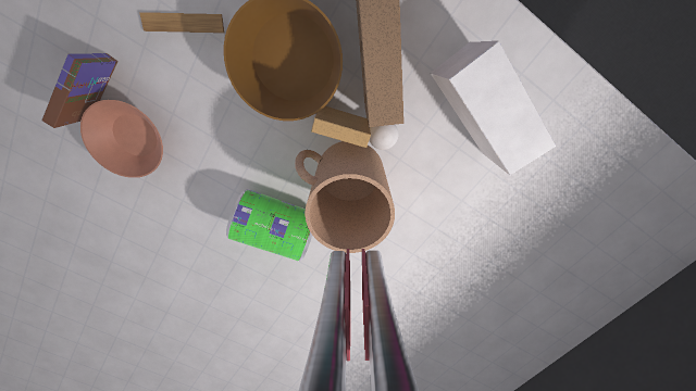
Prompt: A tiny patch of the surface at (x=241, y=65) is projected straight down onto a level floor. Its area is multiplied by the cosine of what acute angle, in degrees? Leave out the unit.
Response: 79

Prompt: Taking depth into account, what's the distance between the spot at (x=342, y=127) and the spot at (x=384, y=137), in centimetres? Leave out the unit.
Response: 7.4

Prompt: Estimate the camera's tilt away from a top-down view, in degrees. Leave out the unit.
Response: 25

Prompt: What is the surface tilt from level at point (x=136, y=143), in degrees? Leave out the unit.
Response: 0

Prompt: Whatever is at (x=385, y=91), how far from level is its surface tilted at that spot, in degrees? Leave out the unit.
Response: 0

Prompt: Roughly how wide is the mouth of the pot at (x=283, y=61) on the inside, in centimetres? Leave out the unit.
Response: 12.2

